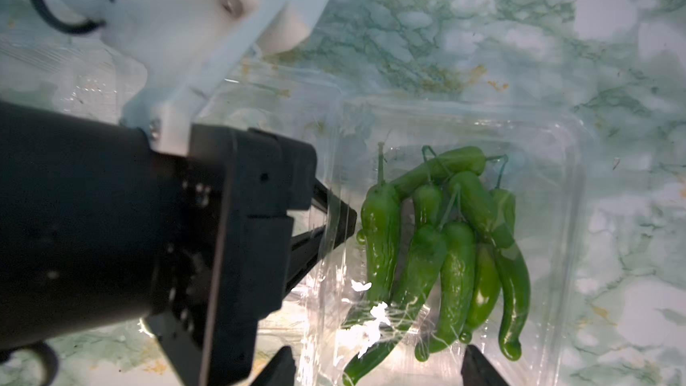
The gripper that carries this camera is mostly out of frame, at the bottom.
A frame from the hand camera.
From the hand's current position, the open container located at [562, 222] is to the right.
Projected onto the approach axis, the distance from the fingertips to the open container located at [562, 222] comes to 10.8 centimeters.
